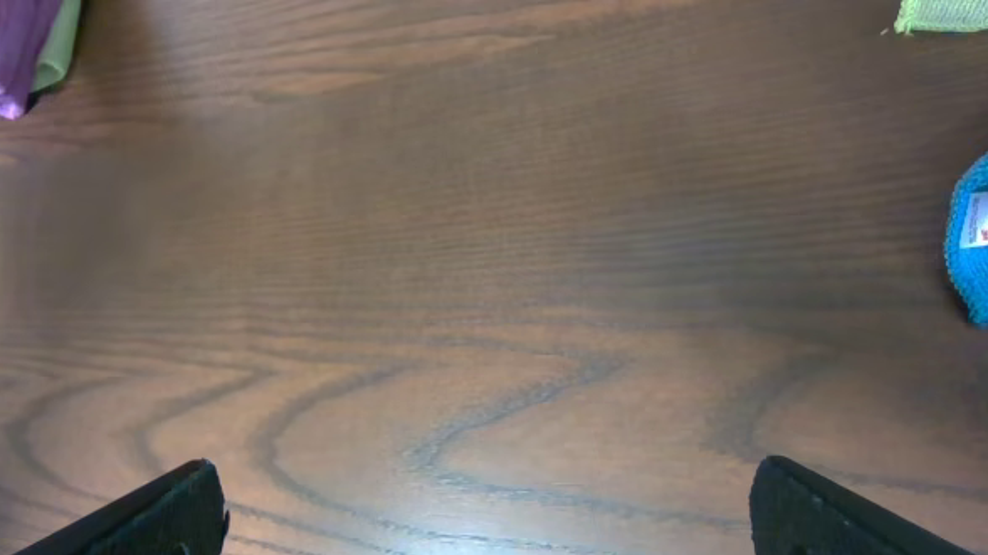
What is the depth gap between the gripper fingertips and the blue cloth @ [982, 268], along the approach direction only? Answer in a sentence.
Counting only the direction the gripper points, the blue cloth @ [982, 268] is ahead of the jaw tips by 12 centimetres.

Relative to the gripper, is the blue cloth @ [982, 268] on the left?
No.

